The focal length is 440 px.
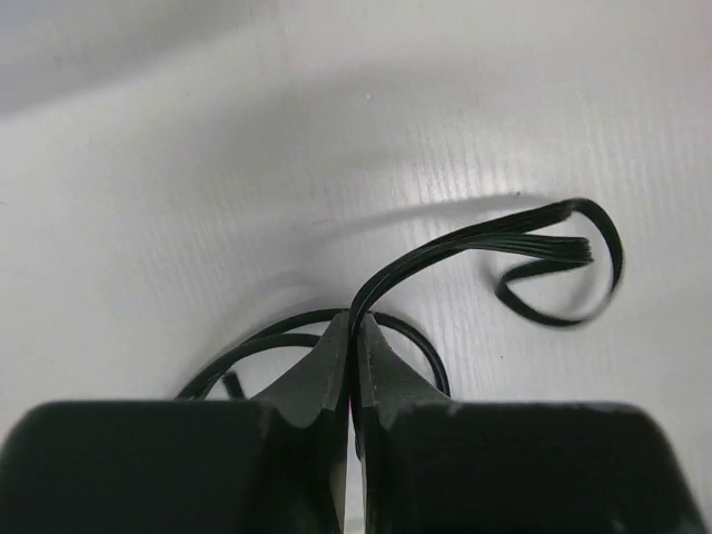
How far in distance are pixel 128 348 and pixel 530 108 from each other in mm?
217

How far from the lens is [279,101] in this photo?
0.19m

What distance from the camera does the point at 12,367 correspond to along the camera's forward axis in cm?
21.3

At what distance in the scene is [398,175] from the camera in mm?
194

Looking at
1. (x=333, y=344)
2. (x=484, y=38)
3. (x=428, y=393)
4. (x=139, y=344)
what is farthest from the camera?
(x=139, y=344)

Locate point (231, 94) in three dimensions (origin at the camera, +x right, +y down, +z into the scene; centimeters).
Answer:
(-5.5, -7.8, 18.9)

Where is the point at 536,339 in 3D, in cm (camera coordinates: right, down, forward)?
(8.5, 3.1, 20.7)

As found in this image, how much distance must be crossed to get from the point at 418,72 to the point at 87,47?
0.470ft

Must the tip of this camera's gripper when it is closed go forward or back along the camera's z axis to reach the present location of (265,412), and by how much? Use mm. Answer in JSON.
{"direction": "back", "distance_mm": 110}

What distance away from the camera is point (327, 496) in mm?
65

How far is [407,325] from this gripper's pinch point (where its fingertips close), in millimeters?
58

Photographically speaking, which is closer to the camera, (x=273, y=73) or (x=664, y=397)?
(x=273, y=73)

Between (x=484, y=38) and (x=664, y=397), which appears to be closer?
(x=484, y=38)

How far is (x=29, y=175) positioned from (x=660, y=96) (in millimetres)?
282

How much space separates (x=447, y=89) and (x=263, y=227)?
101 mm

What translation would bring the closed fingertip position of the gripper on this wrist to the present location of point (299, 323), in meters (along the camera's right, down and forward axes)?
(-0.026, 0.006, 0.054)

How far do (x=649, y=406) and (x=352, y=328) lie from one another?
0.17 metres

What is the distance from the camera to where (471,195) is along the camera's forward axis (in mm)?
195

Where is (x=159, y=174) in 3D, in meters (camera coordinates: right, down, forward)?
(-0.090, -0.045, 0.196)

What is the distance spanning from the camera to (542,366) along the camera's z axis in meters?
0.21

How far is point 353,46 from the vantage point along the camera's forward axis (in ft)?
0.61

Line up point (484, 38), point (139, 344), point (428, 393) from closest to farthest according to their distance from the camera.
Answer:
point (428, 393) < point (484, 38) < point (139, 344)

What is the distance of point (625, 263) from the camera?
0.655 ft

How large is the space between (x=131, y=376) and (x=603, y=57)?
0.856ft

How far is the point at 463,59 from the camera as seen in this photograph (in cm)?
18.5

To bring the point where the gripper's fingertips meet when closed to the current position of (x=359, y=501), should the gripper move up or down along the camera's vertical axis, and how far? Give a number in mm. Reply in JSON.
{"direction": "down", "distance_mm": 100}
